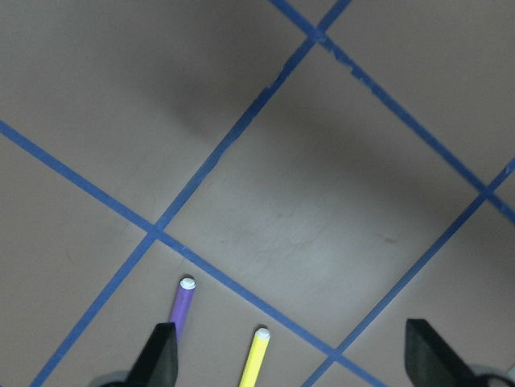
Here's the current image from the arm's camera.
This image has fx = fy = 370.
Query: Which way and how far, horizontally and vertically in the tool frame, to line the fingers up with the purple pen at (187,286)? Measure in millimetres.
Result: Move the gripper 80 mm to the left and 48 mm down.
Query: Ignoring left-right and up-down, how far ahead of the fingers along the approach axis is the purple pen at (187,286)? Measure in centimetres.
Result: 18.3 cm in the pointing direction.
